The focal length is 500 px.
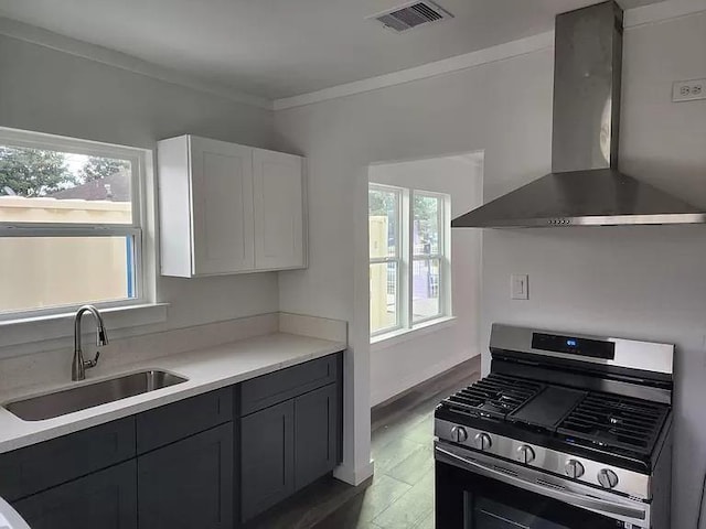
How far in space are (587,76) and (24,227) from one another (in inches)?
102

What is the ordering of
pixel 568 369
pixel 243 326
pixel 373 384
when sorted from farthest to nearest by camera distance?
pixel 373 384 → pixel 243 326 → pixel 568 369

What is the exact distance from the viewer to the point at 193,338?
2918 millimetres

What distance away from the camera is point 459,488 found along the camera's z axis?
6.36 ft

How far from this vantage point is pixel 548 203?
190cm

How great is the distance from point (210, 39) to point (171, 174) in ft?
2.41

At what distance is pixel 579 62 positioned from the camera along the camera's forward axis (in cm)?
209

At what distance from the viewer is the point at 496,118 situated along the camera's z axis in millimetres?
2441

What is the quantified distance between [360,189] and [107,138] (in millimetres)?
1404

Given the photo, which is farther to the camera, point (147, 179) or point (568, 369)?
point (147, 179)

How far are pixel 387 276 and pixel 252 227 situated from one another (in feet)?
6.64

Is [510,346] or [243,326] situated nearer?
[510,346]

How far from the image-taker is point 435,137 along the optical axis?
2662mm

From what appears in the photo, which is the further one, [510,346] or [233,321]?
[233,321]

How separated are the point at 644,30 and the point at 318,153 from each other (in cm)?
184

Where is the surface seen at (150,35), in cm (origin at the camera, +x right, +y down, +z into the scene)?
(-93, -105, 227)

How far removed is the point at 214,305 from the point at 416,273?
8.17 ft

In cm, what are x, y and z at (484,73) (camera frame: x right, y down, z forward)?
(66, -95, 247)

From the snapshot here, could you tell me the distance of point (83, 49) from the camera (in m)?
2.37

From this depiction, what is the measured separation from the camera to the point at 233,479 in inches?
96.1

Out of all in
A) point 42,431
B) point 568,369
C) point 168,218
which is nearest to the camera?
point 42,431

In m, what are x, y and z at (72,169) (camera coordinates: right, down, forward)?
(-1.41, -0.48, 2.49)

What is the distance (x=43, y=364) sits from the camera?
2289 millimetres
